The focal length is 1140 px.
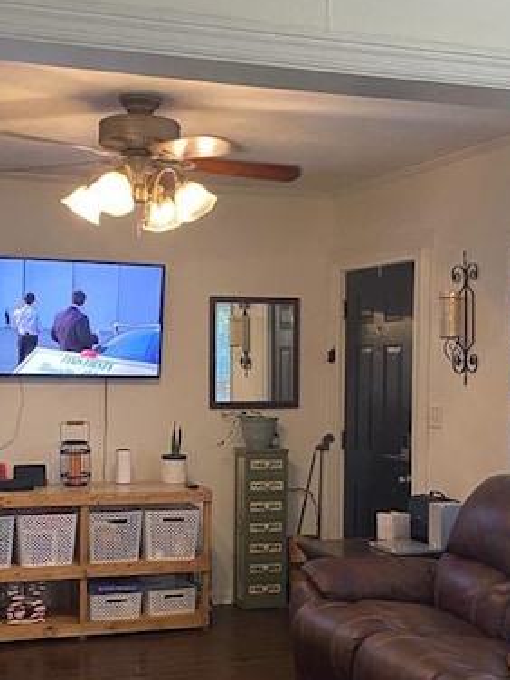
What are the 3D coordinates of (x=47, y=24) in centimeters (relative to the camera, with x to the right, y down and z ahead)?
(-37, -55, 208)

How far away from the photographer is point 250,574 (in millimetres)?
6958

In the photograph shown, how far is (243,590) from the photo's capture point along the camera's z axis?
7.00 metres

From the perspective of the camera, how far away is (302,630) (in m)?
4.74

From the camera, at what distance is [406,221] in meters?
6.45

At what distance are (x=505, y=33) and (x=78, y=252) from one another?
4674mm

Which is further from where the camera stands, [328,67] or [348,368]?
[348,368]

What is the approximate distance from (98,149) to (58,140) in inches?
12.5

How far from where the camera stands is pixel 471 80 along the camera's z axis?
93.0 inches

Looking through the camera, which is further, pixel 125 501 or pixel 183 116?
pixel 125 501

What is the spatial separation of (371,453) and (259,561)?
98 centimetres

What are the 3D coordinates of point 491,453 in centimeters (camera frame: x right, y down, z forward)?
(117, 56, 560)

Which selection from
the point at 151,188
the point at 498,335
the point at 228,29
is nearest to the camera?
the point at 228,29

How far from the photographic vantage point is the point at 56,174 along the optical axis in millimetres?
6625

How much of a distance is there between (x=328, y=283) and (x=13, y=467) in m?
2.32

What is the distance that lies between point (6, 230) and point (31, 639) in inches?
92.3

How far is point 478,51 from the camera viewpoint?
2.37 m

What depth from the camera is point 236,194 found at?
7.16 meters

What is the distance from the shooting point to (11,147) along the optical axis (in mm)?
5832

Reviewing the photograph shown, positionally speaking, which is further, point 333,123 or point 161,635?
point 161,635

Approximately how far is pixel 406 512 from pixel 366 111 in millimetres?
2372

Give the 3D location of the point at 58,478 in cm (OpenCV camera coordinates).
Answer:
(-118, 83, 676)

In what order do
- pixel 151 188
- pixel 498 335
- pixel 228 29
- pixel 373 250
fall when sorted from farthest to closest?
pixel 373 250 → pixel 498 335 → pixel 151 188 → pixel 228 29
